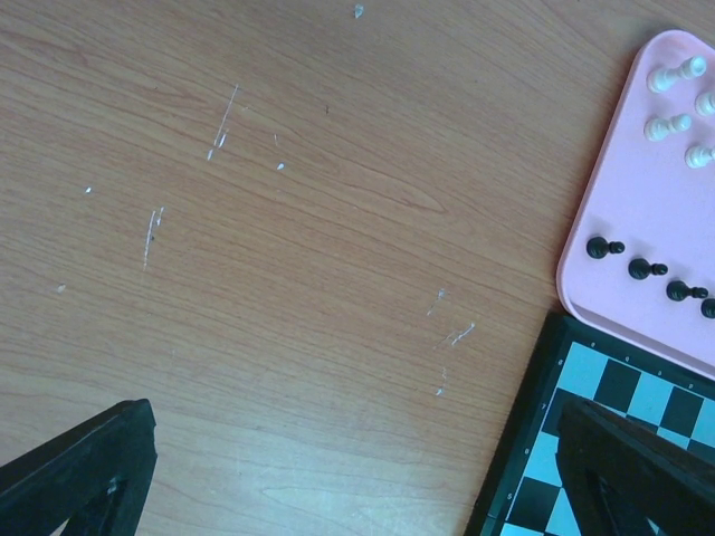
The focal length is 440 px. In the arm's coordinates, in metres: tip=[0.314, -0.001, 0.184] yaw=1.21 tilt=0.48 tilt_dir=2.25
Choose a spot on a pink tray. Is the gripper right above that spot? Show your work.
Pink tray: pixel (646, 201)
Going straight down, the gripper lands at: (282, 321)
Error right in the picture ≈ 0.263 m
Error up in the picture ≈ 0.080 m
Picture right, in the arm's axes = (cos(yaw), sin(yaw)) = (cos(1.21), sin(1.21)) = (0.353, 0.936)
Picture up, in the arm's axes = (-sin(yaw), cos(yaw)) = (-0.936, 0.353)
Move = error right × picture right + error up × picture up = 0.263 × (0.353, 0.936) + 0.080 × (-0.936, 0.353) = (0.018, 0.274) m
Target = tip + move = (0.314, -0.001) + (0.018, 0.274) = (0.332, 0.273) m
Distance to move = √(0.018² + 0.274²) = 0.275 m
Lined up (within 0.02 m)? 0.275 ≥ 0.02, so no
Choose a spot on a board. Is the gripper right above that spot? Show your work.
Board: pixel (577, 360)
Going straight down, the gripper lands at: (282, 321)
Error right in the picture ≈ 0.196 m
Error up in the picture ≈ -0.031 m
Picture right, in the arm's axes = (cos(yaw), sin(yaw)) = (cos(1.21), sin(1.21)) = (0.353, 0.936)
Picture up, in the arm's axes = (-sin(yaw), cos(yaw)) = (-0.936, 0.353)
Move = error right × picture right + error up × picture up = 0.196 × (0.353, 0.936) + (-0.031) × (-0.936, 0.353) = (0.098, 0.173) m
Target = tip + move = (0.314, -0.001) + (0.098, 0.173) = (0.412, 0.172) m
Distance to move = √(0.098² + 0.173²) = 0.199 m
Lined up (within 0.02 m)? 0.199 ≥ 0.02, so no
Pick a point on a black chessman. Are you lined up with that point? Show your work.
Black chessman: pixel (599, 246)
Going straight down, the gripper lands at: (282, 321)
Error right in the picture ≈ 0.217 m
Error up in the picture ≈ 0.046 m
Picture right, in the arm's axes = (cos(yaw), sin(yaw)) = (cos(1.21), sin(1.21)) = (0.353, 0.936)
Picture up, in the arm's axes = (-sin(yaw), cos(yaw)) = (-0.936, 0.353)
Move = error right × picture right + error up × picture up = 0.217 × (0.353, 0.936) + 0.046 × (-0.936, 0.353) = (0.034, 0.219) m
Target = tip + move = (0.314, -0.001) + (0.034, 0.219) = (0.348, 0.218) m
Distance to move = √(0.034² + 0.219²) = 0.222 m
Lined up (within 0.02 m)? 0.222 ≥ 0.02, so no
